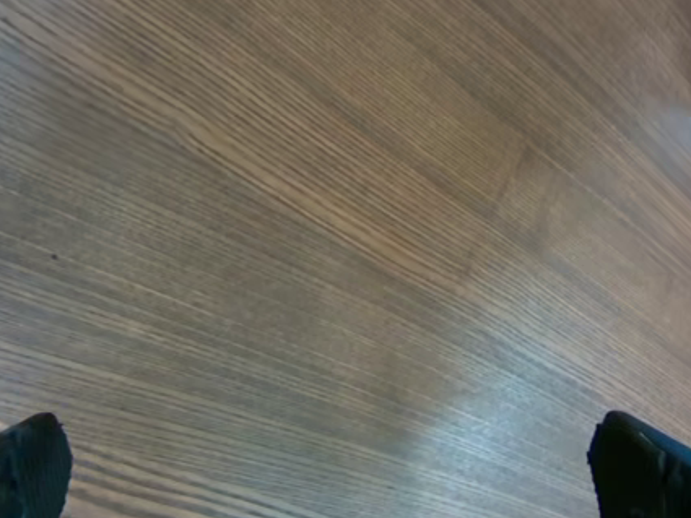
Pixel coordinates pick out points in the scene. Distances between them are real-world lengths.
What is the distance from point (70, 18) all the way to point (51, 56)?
0.015 meters

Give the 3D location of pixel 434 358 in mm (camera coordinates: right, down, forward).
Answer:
(47, 52, 278)

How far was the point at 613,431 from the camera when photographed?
0.090 meters

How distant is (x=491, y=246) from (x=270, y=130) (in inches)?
5.41

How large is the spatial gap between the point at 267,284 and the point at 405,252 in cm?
7.3

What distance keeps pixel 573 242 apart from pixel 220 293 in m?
0.215

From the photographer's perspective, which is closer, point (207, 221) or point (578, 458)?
point (207, 221)

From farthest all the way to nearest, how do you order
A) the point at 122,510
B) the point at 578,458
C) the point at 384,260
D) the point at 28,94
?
the point at 578,458, the point at 384,260, the point at 122,510, the point at 28,94

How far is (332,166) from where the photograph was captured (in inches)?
9.42

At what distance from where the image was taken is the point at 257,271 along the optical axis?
0.227 m

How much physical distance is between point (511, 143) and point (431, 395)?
0.467 feet

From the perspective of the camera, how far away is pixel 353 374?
0.255 metres

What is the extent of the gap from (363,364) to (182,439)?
89 mm

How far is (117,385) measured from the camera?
0.670 feet

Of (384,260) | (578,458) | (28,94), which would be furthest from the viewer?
(578,458)

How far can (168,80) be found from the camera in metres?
0.202

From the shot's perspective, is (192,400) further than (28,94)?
Yes

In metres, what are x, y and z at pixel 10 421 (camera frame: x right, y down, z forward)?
(-0.122, 0.059, 0.188)

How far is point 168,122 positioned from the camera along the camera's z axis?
0.669 feet

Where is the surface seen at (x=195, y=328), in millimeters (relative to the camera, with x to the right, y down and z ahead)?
(-62, 29, 217)

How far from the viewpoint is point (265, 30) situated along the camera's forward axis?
21.9cm

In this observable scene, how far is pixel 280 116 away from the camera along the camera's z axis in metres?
0.226

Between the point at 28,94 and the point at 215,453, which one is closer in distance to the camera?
the point at 28,94
